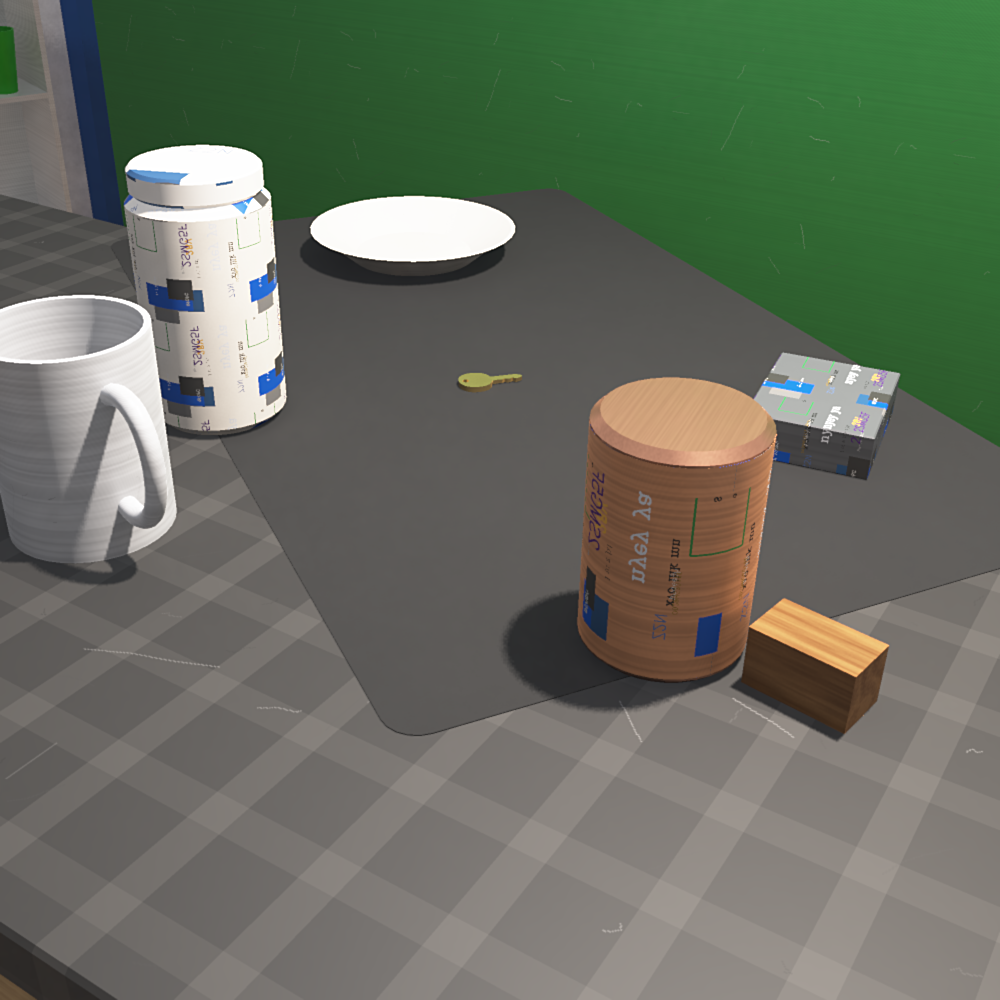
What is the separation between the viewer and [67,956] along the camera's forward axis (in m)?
0.397

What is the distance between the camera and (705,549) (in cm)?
48.3

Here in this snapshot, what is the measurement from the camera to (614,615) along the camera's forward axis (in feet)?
1.670

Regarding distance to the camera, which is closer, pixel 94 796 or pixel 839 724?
pixel 94 796

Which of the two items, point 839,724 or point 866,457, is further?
point 866,457

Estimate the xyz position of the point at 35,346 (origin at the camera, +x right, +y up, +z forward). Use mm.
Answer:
(-228, 75, 610)

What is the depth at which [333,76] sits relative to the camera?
1.274 metres

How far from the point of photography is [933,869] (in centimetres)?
43.4

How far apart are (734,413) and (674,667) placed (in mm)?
107

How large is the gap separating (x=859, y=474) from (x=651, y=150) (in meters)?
0.540

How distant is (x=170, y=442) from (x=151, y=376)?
122mm

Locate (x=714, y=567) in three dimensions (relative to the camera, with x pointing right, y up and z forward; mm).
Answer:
(85, -27, 489)

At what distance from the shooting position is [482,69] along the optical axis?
117.6 centimetres

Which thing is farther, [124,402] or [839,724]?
[124,402]

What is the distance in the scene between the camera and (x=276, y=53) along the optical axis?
130.1 cm

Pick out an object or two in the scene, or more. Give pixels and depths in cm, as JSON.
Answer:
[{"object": "key", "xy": [484, 381], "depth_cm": 76.6}, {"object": "mug", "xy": [82, 430], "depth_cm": 56.0}]

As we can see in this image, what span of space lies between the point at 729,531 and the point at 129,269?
61.4 centimetres

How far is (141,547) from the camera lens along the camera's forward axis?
1.982ft
